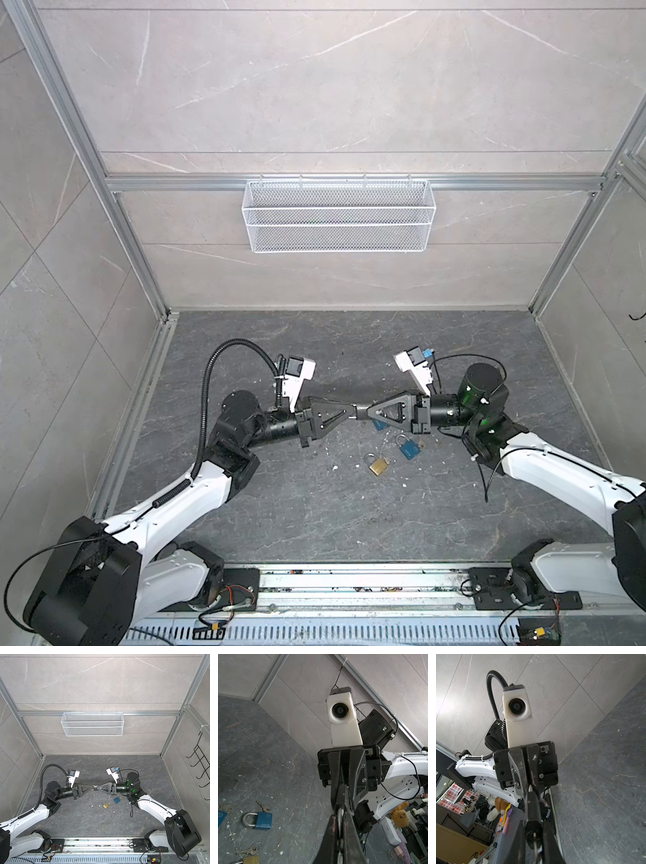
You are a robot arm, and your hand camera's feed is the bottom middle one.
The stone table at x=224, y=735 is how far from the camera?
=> 44.5 cm
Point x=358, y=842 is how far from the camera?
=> 7.0 cm
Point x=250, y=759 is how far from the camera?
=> 44.9 cm
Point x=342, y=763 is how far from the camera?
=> 17.5 cm
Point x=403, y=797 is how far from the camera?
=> 38.7 cm
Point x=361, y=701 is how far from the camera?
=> 62.7 cm
